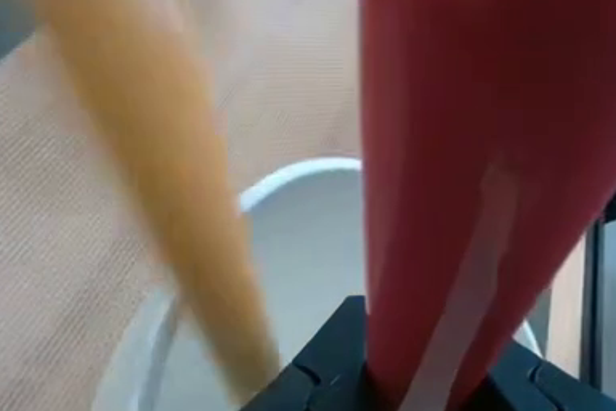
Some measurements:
[request] What is the red utensil @ (520, 106)'s position relative to the fingertips, in the tool frame? Roughly is fine.
[reply] Right by 4 mm / up by 50 mm / back by 53 mm.
[request] Q: lateral offset of the yellow-orange utensil @ (151, 170) from the end effector's fingertips. Roughly is fine.
[reply] Left by 82 mm.
[request] In the wrist cam view, is the yellow-orange utensil @ (151, 170) up or down from where the gripper points, and by how much? Roughly is fine.
[reply] Up by 9 mm.
[request] How far in front of the end effector tip, along its axis, is the yellow-orange utensil @ (151, 170)? Roughly is fine.
[reply] About 87 mm.
